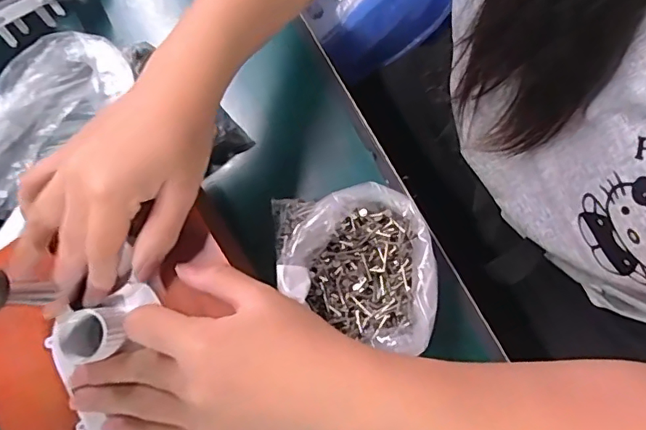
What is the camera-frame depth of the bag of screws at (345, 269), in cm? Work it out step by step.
Edges: (373, 182), (373, 347)
Physical size parallel to the image plane ≈ 11.0 cm
Size in pixels = 347 − 182 = 165 px
Focal length ≈ 500 px
Distance from the camera = focal length × physical size / size in pixels = 500 × 11.0 / 165 = 33.3 cm
